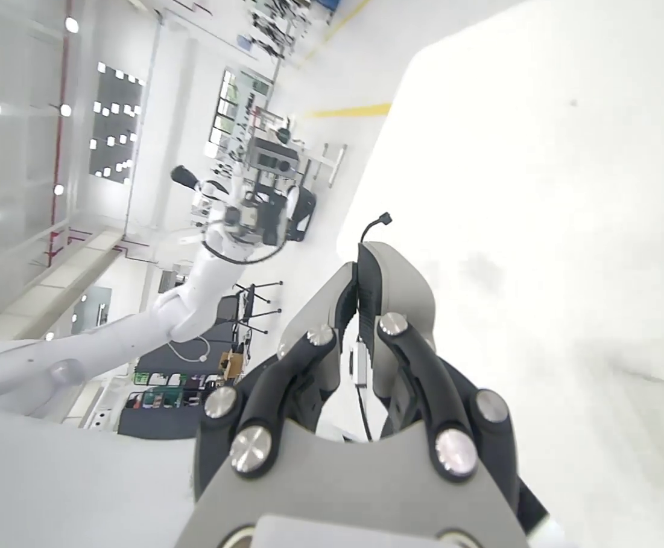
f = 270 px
1. What's the z-distance of pixel (x=439, y=296) from the camera? Reply in plain English.
Relative to the camera, pixel (x=439, y=296) sits at a depth of 17.3 inches.
2. What's the z-distance of pixel (x=350, y=111) from the camera? Reply in plain English.
Relative to the camera, pixel (x=350, y=111) sits at a depth of 112.6 inches.
3. What's the z-distance of pixel (x=397, y=55) from the camera? Reply in plain English.
Relative to the camera, pixel (x=397, y=55) sits at a depth of 84.4 inches.
4. What's the z-distance of pixel (x=596, y=322) from the camera? Reply in plain English.
Relative to the camera, pixel (x=596, y=322) sits at a depth of 9.8 inches.
5. What's the z-distance of pixel (x=257, y=177) from the camera? Reply in plain English.
Relative to the camera, pixel (x=257, y=177) sits at a depth of 15.4 inches.
